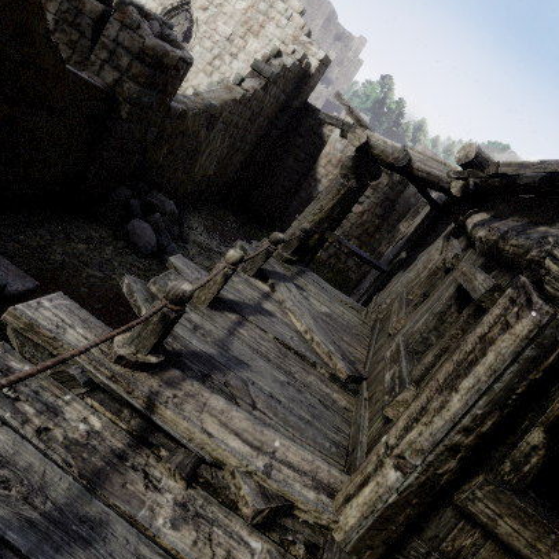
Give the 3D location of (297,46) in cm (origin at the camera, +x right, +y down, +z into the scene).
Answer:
(81, -963, 1787)

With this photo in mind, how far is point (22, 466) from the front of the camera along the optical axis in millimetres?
2719

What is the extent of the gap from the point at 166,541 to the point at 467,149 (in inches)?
271

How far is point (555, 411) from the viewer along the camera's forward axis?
2947 mm

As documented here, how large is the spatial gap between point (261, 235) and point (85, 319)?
1457 cm

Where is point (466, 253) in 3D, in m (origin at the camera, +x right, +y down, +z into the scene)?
(2.50, -0.35, 5.60)

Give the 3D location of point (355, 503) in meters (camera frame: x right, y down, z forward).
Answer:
(0.55, 1.58, 3.11)

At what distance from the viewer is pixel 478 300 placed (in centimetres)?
341

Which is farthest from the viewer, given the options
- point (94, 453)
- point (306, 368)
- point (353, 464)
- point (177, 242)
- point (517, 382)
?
point (177, 242)

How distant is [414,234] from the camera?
1188 centimetres

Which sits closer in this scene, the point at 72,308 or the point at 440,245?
the point at 72,308

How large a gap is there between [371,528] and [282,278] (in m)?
4.30

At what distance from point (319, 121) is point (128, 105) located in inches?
447

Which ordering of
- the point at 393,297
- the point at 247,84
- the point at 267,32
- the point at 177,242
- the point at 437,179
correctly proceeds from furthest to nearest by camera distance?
1. the point at 267,32
2. the point at 247,84
3. the point at 177,242
4. the point at 393,297
5. the point at 437,179

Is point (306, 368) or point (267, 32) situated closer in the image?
point (306, 368)

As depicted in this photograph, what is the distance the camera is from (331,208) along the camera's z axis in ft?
25.3

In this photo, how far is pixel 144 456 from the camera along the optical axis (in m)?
3.21

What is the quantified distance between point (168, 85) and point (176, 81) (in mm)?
271

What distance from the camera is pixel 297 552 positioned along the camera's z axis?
3.10 m

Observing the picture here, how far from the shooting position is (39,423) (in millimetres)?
3020

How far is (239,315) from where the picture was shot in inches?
211

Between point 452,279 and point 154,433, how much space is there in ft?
12.2

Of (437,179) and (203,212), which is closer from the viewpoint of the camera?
(437,179)
